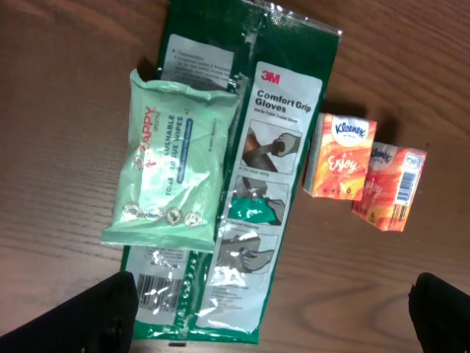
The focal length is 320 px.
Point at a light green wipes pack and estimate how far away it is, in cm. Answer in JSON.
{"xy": [180, 119], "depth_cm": 22.6}
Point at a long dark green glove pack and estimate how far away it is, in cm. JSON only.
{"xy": [241, 45], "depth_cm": 24.9}
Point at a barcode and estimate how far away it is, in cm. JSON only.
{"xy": [158, 289], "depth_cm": 27.2}
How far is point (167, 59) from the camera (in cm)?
23.8
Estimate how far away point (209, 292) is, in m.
0.283
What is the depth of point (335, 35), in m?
0.272
